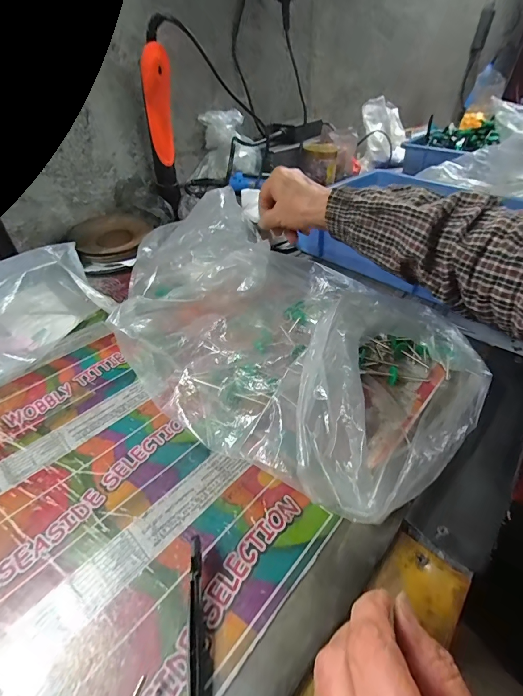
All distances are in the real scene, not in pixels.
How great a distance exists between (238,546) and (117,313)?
0.210 metres

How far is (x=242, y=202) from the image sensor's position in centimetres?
61.3

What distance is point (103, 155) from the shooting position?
54.6 cm

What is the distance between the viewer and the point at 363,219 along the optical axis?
311 mm

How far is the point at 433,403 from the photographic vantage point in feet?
0.970

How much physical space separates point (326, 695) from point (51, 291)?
0.441m

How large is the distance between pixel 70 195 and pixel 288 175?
1.185 ft

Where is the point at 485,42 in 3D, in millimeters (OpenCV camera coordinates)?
(1080, -1469, 1430)

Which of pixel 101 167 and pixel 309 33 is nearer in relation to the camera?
pixel 101 167

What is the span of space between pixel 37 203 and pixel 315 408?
0.519 metres

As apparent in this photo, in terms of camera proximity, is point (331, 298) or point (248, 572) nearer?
point (248, 572)

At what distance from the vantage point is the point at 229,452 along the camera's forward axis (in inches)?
10.44

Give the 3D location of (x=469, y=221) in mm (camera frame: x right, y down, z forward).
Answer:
(172, -105, 258)

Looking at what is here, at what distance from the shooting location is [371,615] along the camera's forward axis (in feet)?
0.493

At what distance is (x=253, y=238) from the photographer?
50.1 cm

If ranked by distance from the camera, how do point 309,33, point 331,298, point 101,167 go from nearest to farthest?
point 331,298
point 101,167
point 309,33

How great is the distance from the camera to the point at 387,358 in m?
0.341

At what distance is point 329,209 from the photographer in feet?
1.094

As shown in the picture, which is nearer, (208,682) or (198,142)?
(208,682)

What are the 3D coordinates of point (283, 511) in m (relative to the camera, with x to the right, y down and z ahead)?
(0.017, 0.108, 0.241)

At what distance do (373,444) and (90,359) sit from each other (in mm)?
284

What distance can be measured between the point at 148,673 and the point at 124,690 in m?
0.012

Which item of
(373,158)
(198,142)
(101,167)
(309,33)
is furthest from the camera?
(373,158)
